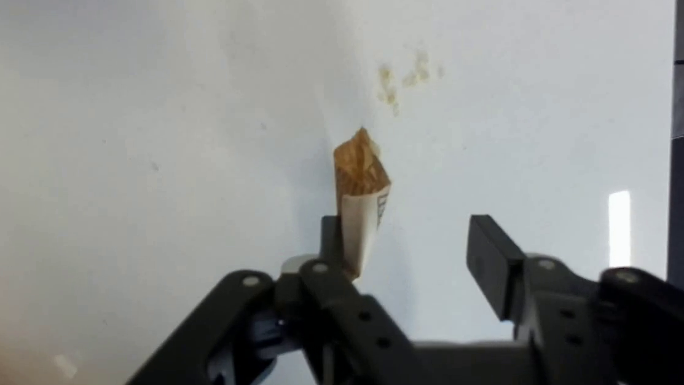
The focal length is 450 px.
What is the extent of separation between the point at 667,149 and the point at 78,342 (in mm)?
315

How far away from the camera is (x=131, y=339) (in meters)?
0.249

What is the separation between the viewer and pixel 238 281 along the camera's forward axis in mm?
115

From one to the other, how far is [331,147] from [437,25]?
0.223ft

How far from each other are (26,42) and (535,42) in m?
0.213

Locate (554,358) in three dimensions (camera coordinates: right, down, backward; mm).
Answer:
(39, 30, -84)

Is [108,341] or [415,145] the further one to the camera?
[108,341]

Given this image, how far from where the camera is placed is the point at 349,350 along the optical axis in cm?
8.8

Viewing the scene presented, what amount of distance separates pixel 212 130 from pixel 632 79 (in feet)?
0.599

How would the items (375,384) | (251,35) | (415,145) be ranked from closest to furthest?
(375,384)
(251,35)
(415,145)

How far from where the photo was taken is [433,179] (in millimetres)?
212

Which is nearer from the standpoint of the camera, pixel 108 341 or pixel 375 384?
pixel 375 384

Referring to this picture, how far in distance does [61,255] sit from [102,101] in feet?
0.288

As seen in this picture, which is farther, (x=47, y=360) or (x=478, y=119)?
(x=47, y=360)

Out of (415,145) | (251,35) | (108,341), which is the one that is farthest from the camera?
(108,341)

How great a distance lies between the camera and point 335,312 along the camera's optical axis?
0.323ft

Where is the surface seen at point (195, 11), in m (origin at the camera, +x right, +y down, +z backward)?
(-0.060, -0.074, -0.181)

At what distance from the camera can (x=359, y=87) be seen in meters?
0.194

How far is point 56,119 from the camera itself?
0.198 meters

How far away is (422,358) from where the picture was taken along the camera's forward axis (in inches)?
3.46

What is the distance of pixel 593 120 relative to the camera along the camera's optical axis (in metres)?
0.202

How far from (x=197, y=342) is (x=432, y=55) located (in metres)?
0.147

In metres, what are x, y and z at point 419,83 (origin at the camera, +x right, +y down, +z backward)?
(0.033, -0.047, -0.194)
